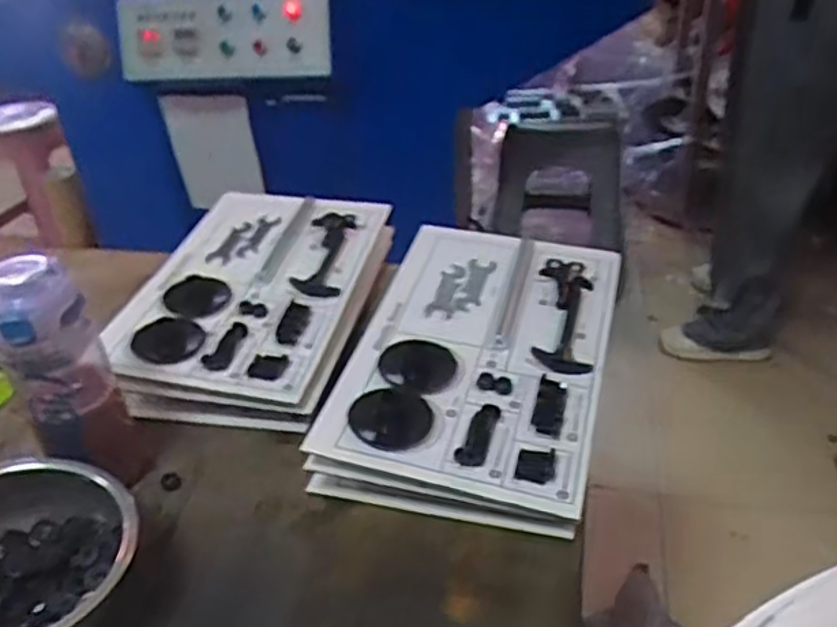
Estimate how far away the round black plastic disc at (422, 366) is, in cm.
69.7
